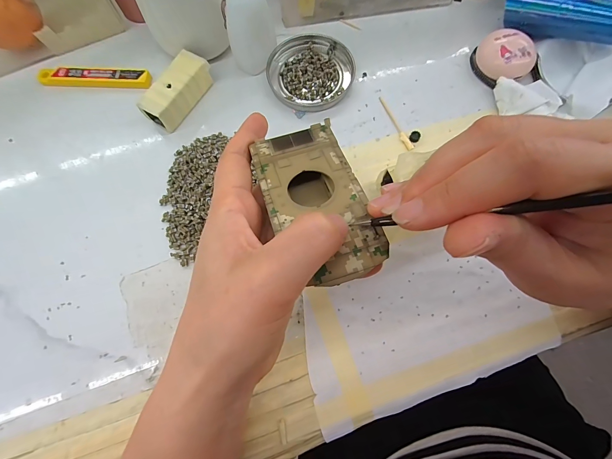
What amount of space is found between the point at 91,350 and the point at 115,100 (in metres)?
0.215

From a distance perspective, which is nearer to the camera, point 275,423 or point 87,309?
point 275,423

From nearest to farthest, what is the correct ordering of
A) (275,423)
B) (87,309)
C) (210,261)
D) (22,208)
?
(210,261) → (275,423) → (87,309) → (22,208)

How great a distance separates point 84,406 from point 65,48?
31.7 cm

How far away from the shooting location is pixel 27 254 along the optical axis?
0.778 ft

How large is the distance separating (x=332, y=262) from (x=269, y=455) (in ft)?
0.491

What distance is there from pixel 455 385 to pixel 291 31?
343 mm

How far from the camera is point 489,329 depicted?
21.6 centimetres

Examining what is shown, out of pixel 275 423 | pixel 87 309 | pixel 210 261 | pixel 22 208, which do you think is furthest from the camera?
pixel 22 208

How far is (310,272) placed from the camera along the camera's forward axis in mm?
113

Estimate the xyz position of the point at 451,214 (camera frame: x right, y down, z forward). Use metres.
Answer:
(0.050, -0.005, 0.102)

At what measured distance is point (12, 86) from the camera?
0.280 metres

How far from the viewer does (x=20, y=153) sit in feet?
0.859

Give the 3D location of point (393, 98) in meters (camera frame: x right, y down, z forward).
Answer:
(0.080, -0.120, 0.270)

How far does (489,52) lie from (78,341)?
411 mm

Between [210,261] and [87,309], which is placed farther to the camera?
[87,309]

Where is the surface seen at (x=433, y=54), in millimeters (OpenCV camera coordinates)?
(124, -170, 287)

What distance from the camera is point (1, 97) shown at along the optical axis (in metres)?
0.277

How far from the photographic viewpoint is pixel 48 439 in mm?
201

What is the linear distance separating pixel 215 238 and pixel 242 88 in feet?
0.666

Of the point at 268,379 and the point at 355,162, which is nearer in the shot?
the point at 268,379

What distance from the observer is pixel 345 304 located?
8.73 inches

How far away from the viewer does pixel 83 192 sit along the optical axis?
256 mm
